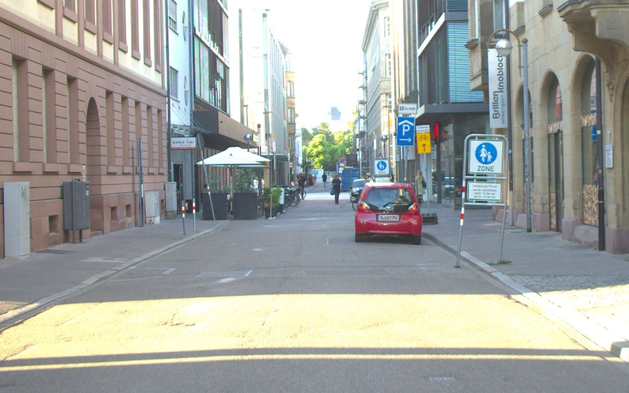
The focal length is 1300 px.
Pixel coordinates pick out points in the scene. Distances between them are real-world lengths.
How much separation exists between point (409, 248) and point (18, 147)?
8.77 metres

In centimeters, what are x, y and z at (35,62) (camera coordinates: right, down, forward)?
(-588, -281, 2737)

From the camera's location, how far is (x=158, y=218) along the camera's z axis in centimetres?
4373

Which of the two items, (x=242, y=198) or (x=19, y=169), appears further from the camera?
(x=242, y=198)

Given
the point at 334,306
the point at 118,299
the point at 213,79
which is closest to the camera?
the point at 334,306

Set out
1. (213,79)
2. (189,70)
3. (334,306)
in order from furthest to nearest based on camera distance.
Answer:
1. (213,79)
2. (189,70)
3. (334,306)

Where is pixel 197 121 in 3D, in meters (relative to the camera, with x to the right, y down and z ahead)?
(-5.15, -3.28, 56.83)

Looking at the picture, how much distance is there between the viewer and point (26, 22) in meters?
26.0

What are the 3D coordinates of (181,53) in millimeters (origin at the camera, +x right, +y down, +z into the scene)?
(-5359, -5690, 52055)

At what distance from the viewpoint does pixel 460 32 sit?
51.0 meters

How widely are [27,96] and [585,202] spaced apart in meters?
11.8

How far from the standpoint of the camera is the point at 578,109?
2701 centimetres

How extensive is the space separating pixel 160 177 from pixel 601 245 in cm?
2307

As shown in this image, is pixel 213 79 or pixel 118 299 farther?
pixel 213 79

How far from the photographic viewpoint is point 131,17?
40644mm

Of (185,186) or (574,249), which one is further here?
(185,186)

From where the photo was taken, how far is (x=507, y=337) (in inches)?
504

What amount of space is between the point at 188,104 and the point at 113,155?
18.0 m

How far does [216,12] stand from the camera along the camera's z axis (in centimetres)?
6438

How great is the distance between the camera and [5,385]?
1039cm

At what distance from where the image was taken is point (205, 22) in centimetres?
5939

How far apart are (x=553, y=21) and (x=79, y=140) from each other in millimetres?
11599

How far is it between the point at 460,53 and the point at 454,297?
35111 mm
